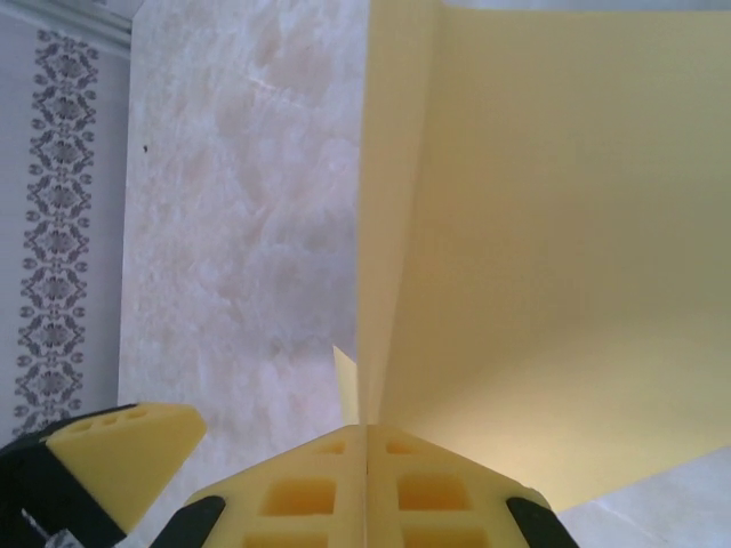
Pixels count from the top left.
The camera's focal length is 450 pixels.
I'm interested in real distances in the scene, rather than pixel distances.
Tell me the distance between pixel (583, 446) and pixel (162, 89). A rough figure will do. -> Around 21 in.
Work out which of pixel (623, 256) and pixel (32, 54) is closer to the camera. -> Pixel (623, 256).
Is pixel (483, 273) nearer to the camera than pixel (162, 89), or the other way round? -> Pixel (483, 273) is in front.
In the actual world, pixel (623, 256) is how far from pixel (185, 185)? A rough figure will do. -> Close to 16 in.
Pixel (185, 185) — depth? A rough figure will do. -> It's 17 in away.
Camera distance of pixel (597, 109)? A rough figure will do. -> Somewhere near 7 in.
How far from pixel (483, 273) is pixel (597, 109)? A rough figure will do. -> My estimate is 3 in.
